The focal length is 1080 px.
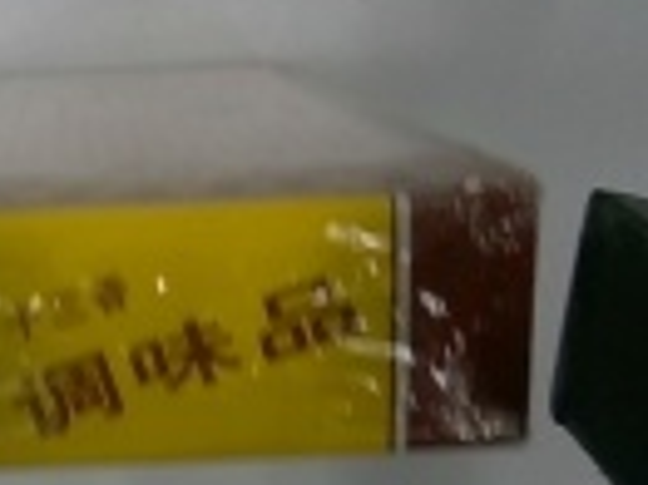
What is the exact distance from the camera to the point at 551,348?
0.758ft

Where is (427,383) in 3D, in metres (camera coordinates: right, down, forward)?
(0.008, 0.012, 0.093)

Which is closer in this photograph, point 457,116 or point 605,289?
point 605,289

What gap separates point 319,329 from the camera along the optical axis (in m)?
0.090

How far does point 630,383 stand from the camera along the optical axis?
0.329 feet

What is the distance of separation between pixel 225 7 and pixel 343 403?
12.5 centimetres

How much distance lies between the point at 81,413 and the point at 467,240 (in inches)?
1.35

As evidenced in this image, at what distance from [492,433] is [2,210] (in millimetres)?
45

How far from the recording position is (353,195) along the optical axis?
88 millimetres

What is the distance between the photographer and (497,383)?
9.5cm

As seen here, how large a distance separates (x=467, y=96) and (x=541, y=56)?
0.016 m

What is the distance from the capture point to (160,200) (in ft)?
0.282

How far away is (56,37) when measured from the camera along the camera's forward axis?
7.70 inches

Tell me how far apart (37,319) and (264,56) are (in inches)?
5.05

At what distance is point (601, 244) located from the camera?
10.4 cm

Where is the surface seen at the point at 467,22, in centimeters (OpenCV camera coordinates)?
(2.6, -4.2, 21.3)

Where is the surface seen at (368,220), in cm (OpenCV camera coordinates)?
(0.3, -0.2, 8.9)

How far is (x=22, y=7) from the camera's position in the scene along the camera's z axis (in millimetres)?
193

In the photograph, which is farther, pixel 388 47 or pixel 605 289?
pixel 388 47
